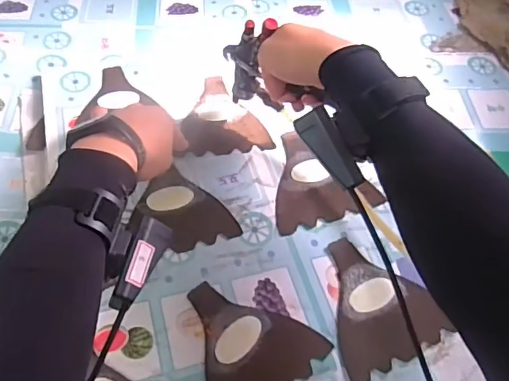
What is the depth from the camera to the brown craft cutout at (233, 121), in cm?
62.1
